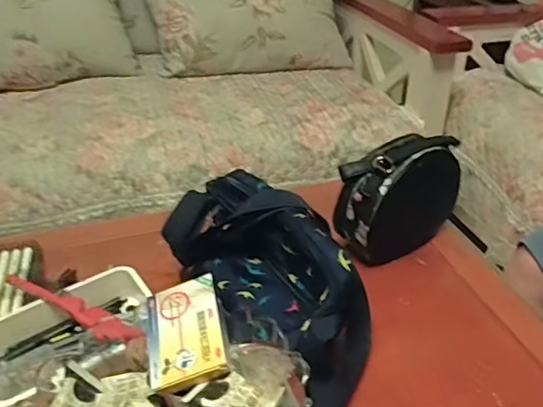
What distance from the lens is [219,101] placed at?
4.242 ft

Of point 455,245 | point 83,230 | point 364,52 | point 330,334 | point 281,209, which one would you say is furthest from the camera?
point 364,52

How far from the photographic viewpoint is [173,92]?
1.35 meters

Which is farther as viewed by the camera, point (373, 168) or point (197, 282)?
point (373, 168)

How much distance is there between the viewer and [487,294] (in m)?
0.60

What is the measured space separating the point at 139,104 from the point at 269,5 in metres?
0.49

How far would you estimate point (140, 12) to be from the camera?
62.22 inches

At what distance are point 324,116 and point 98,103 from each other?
1.808 feet

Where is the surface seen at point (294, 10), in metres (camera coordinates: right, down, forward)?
(0.075, -0.553, 1.506)

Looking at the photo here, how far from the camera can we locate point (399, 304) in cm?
60.5

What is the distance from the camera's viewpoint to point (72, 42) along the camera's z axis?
138.0 centimetres

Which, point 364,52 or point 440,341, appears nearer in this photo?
point 440,341

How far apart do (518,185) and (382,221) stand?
2.117 ft

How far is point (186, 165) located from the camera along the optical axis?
3.637 feet

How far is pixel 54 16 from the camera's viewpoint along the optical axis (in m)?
1.37

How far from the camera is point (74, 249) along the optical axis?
1057 mm

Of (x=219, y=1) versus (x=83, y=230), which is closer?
(x=83, y=230)

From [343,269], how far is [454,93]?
1.07 meters

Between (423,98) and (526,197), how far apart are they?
0.36 meters

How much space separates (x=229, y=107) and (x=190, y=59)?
268 mm

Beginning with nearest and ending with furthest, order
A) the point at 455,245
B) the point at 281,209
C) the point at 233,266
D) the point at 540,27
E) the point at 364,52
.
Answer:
1. the point at 281,209
2. the point at 233,266
3. the point at 455,245
4. the point at 540,27
5. the point at 364,52

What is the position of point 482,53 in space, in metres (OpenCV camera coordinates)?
(0.625, -0.441, 1.443)

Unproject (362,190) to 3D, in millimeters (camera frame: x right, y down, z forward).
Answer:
(115, -16, 610)
